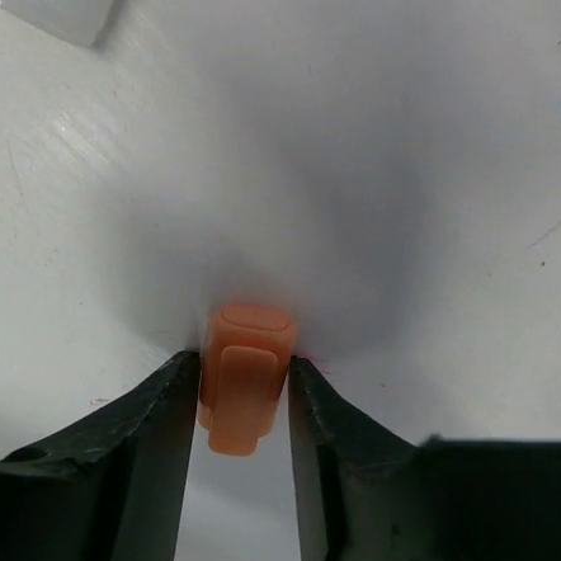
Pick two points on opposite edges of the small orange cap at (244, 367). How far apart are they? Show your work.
True size ≈ 4.7 cm
Edge pixels: (226, 455), (257, 304)
Apparent size = √((257 − 226)² + (455 − 304)²) = 154 px
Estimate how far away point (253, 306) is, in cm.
13.9
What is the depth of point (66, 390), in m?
0.159
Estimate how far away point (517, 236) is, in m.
0.127
